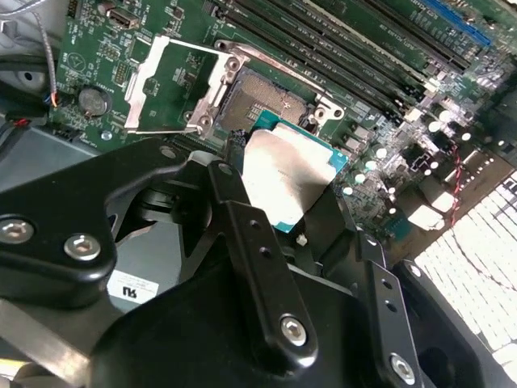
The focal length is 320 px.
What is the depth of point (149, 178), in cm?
9.1
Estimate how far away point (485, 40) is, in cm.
19.8
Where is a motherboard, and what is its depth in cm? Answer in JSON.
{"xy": [390, 81], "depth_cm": 21.7}
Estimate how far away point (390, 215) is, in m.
0.285
